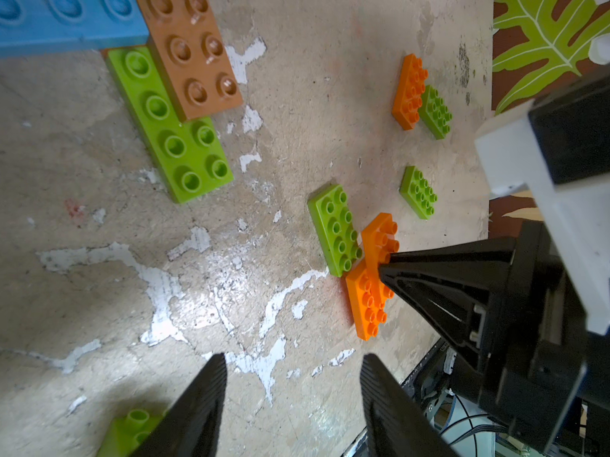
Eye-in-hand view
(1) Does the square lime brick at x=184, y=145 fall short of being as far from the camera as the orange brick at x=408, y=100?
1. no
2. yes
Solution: 2
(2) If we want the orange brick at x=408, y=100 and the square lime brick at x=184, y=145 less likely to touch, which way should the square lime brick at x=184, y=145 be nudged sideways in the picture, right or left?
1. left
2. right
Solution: 1
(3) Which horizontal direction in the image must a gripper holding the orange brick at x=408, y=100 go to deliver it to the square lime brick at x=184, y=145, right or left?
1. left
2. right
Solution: 1
